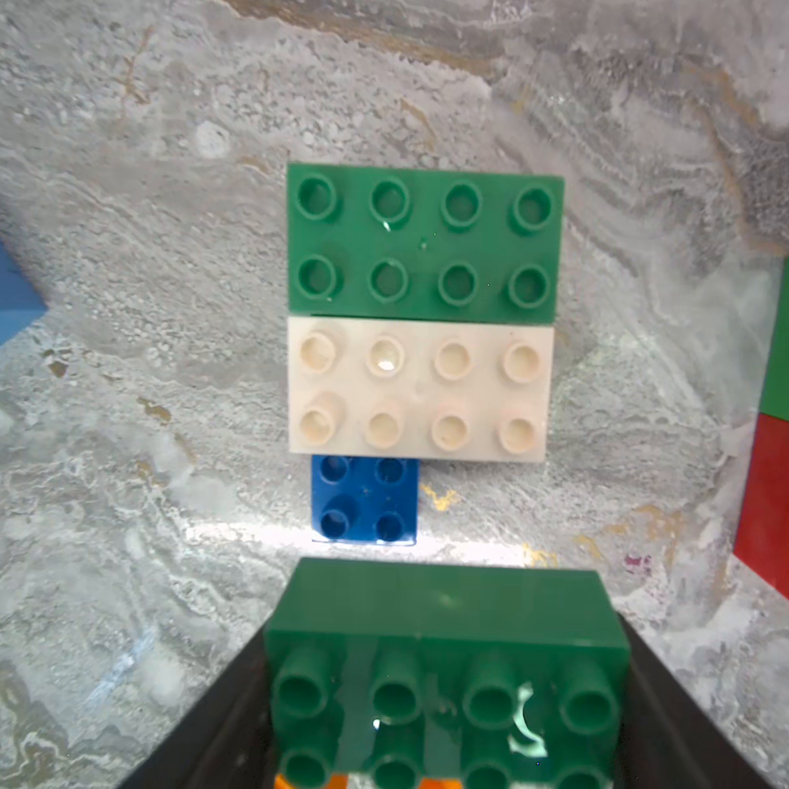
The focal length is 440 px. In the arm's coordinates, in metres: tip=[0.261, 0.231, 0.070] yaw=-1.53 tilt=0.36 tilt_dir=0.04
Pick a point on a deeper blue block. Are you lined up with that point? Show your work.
Deeper blue block: pixel (365, 491)
Going straight down, the gripper lands at: (441, 639)
Error right in the image ≈ -0.022 m
Error up in the image ≈ 0.018 m
Image right, in the arm's axes = (cos(yaw), sin(yaw)) = (cos(-1.53), sin(-1.53)) = (0.041, -0.999)
Image up, in the arm's axes = (-sin(yaw), cos(yaw)) = (0.999, 0.041)
Move = error right · image right + error up · image up = -0.022 · (0.041, -0.999) + 0.018 · (0.999, 0.041) = (0.017, 0.023) m
New position = tip + move = (0.261, 0.231) + (0.017, 0.023) = (0.278, 0.254) m
Length of the move = √(0.017² + 0.023²) = 0.029 m
Lined up (within 0.02 m)? 0.029 ≥ 0.02, so no
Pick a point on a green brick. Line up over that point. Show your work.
Green brick: pixel (413, 244)
Going straight down, the gripper lands at: (441, 639)
Error right in the image ≈ -0.007 m
Error up in the image ≈ 0.080 m
Image right, in the arm's axes = (cos(yaw), sin(yaw)) = (cos(-1.53), sin(-1.53)) = (0.041, -0.999)
Image up, in the arm's axes = (-sin(yaw), cos(yaw)) = (0.999, 0.041)
Move = error right · image right + error up · image up = -0.007 · (0.041, -0.999) + 0.080 · (0.999, 0.041) = (0.080, 0.010) m
New position = tip + move = (0.261, 0.231) + (0.080, 0.010) = (0.341, 0.241) m
Length of the move = √(0.080² + 0.010²) = 0.081 m
Lined up to begin with (within 0.02 m)? 0.081 ≥ 0.02, so no
